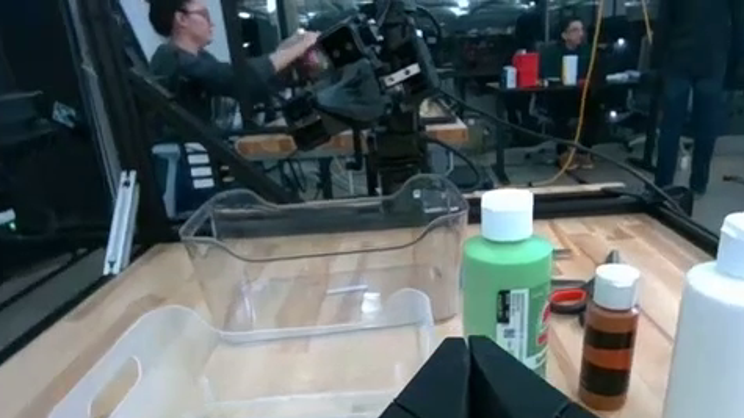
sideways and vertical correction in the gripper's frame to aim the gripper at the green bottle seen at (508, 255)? 1.2 in to the right, 0.9 in down
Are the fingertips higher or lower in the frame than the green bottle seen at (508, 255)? Lower
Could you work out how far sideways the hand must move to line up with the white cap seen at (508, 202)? 1.2 in to the right
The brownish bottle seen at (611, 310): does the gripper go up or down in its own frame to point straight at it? Down
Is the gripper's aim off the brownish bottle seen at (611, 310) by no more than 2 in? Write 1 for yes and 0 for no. 0
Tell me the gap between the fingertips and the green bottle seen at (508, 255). About 6.2 in
